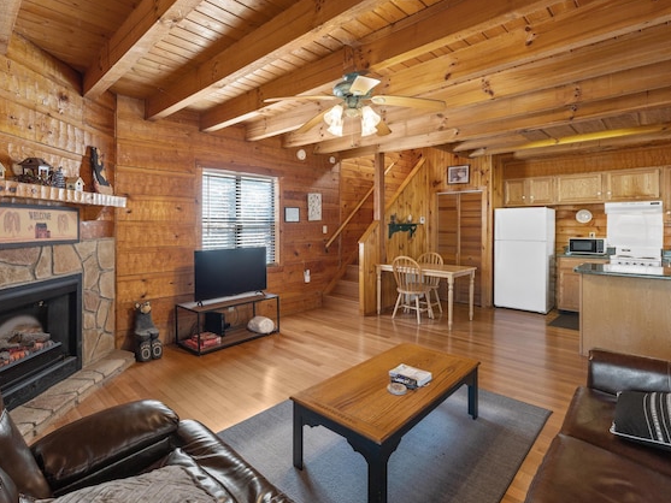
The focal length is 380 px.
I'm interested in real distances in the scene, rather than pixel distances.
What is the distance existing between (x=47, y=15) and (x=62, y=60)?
0.72 m

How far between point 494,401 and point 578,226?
434 cm

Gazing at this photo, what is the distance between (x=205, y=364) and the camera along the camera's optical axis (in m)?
3.63

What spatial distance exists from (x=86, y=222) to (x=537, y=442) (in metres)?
3.80

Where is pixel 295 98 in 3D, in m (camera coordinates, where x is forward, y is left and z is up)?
(2.47, 0.26, 1.00)

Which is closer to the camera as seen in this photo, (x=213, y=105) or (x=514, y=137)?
(x=213, y=105)

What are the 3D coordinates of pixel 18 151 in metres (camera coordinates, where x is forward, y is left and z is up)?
(2.59, 2.18, 0.69)

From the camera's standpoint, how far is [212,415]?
264 cm

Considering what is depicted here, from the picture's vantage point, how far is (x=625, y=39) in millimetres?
2554

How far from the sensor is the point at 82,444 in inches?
53.5

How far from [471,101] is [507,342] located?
263 cm

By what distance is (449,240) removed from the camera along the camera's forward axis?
267 inches

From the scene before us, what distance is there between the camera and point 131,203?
150 inches

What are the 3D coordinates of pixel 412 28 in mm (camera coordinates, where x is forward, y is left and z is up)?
(2285, -464, 1345)

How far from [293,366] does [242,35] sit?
2.75m

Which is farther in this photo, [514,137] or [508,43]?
[514,137]

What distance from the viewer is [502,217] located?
5968 mm

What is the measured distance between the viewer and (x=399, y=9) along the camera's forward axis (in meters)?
2.22

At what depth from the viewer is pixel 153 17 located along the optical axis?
202 cm

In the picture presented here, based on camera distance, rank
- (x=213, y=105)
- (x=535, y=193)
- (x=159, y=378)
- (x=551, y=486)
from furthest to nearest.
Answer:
(x=535, y=193), (x=213, y=105), (x=159, y=378), (x=551, y=486)

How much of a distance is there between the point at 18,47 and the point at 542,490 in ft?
12.6

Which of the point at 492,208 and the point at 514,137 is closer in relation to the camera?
the point at 514,137

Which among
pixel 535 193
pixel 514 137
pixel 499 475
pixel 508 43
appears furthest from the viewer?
pixel 535 193
